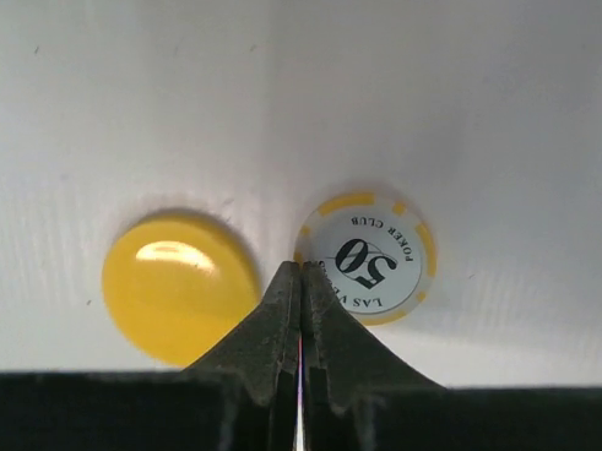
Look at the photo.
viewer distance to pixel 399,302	14.9 centimeters
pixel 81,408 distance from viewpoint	3.2 centimeters
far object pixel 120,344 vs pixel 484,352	pixel 120,344
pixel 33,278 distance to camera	17.6 centimeters
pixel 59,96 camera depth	15.1 centimeters
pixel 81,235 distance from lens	16.7 centimeters
